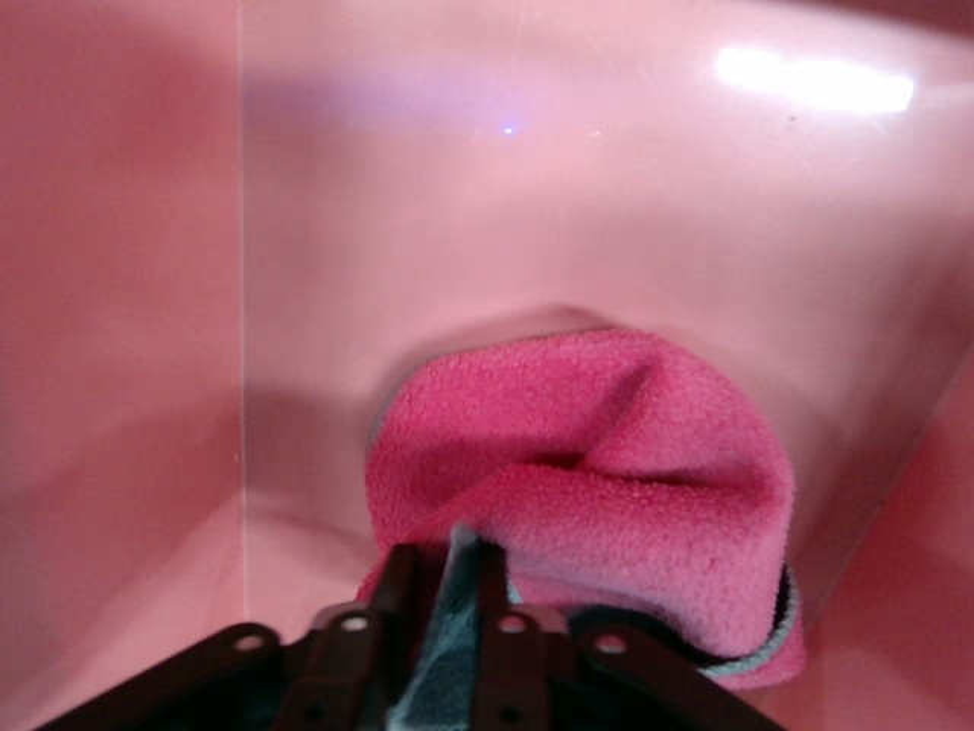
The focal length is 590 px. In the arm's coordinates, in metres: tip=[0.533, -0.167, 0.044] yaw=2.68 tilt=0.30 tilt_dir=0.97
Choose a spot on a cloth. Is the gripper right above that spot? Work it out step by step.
Cloth: pixel (595, 474)
Where the gripper would land: (452, 582)
Offset right in the image ≈ 0.039 m
Offset up in the image ≈ 0.031 m
Image right, in the arm's axes = (cos(yaw), sin(yaw)) = (cos(2.68), sin(2.68)) = (-0.895, 0.445)
Image up, in the arm's axes = (-sin(yaw), cos(yaw)) = (-0.445, -0.895)
Move = offset right × image right + offset up × image up = 0.039 × (-0.895, 0.445) + 0.031 × (-0.445, -0.895) = (-0.049, -0.010) m
New position = tip + move = (0.533, -0.167) + (-0.049, -0.010) = (0.484, -0.177) m
Distance to move = √((-0.049)² + (-0.010)²) = 0.050 m
Lined up (within 0.02 m)? 0.050 ≥ 0.02, so no
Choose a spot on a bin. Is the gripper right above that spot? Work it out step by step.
Bin: pixel (137, 305)
Where the gripper would land: (452, 582)
Offset right in the image ≈ -0.067 m
Offset up in the image ≈ 0.081 m
Image right, in the arm's axes = (cos(yaw), sin(yaw)) = (cos(2.68), sin(2.68)) = (-0.895, 0.445)
Image up, in the arm's axes = (-sin(yaw), cos(yaw)) = (-0.445, -0.895)
Move = offset right × image right + offset up × image up = -0.067 × (-0.895, 0.445) + 0.081 × (-0.445, -0.895) = (0.024, -0.102) m
New position = tip + move = (0.533, -0.167) + (0.024, -0.102) = (0.557, -0.269) m
Distance to move = √(0.024² + (-0.102)²) = 0.105 m
Lined up (within 0.02 m)? 0.105 ≥ 0.02, so no
